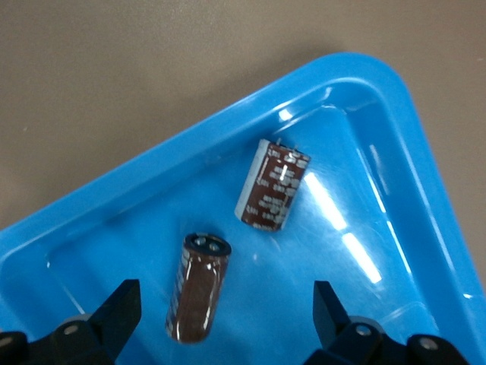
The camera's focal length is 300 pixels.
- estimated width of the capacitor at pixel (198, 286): 2.7 centimeters
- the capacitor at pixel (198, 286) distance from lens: 16.5 centimeters
